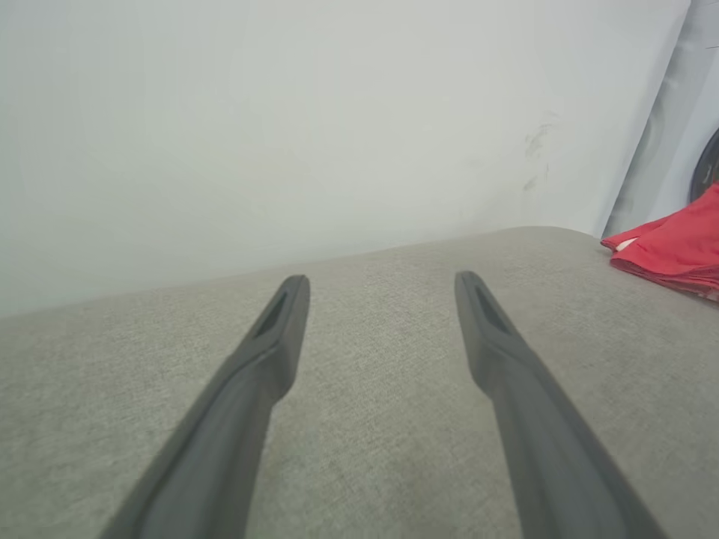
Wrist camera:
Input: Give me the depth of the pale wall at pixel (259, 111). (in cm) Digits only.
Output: 41.2
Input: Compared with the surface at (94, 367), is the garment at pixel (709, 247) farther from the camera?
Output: yes
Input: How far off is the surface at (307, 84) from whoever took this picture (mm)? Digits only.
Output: 428
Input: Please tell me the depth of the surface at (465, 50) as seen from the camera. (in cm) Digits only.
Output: 52.9
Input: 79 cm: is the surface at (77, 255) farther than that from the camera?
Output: no
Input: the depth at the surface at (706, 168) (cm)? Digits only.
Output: 91.1
